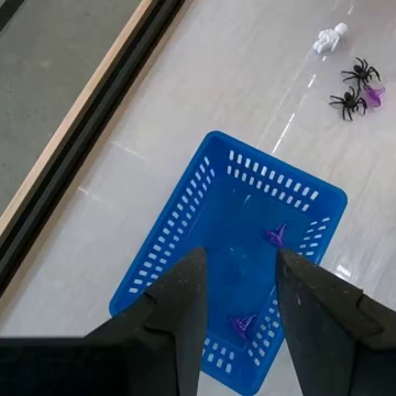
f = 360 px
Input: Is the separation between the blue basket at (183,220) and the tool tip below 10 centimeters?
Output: no
